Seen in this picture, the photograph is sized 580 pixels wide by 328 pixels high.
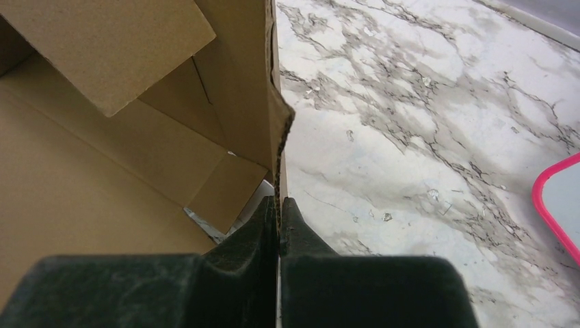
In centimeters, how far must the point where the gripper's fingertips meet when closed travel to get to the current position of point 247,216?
9.4

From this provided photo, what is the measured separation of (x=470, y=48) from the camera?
0.314 meters

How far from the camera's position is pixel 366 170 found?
0.253 m

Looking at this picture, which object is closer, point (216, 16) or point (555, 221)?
point (216, 16)

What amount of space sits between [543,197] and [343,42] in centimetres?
22.8

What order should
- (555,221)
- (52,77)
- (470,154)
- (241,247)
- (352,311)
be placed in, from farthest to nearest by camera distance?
(52,77) → (470,154) → (555,221) → (241,247) → (352,311)

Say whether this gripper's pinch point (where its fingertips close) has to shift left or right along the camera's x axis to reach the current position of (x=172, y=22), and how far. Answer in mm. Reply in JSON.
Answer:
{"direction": "left", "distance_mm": 39}

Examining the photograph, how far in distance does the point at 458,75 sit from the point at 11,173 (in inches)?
16.51

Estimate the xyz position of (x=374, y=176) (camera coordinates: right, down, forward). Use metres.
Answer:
(0.070, 0.009, 0.250)

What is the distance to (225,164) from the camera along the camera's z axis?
0.251 metres

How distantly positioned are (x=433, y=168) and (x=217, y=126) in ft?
0.600

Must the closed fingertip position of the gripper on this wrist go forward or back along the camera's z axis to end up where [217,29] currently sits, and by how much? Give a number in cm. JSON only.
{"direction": "back", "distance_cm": 2.3}

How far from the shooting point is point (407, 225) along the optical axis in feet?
0.761

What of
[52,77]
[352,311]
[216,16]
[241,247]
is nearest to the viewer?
[352,311]

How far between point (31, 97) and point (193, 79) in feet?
0.691

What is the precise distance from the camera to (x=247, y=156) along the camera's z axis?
0.803 ft

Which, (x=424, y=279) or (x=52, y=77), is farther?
(x=52, y=77)

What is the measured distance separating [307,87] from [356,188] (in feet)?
0.372

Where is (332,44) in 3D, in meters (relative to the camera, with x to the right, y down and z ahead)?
(0.044, -0.130, 0.318)

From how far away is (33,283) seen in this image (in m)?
0.032

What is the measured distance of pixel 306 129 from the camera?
0.890 ft

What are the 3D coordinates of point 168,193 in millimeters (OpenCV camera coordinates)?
(-101, 23, 242)

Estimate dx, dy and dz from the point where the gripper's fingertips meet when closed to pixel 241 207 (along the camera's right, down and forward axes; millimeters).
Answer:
(-35, 14, 86)

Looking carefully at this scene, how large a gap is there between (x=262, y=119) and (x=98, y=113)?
19.1 centimetres

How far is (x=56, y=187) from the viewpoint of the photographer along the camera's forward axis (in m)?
0.243

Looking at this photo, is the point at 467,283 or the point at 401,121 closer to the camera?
the point at 467,283

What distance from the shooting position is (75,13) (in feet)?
0.295
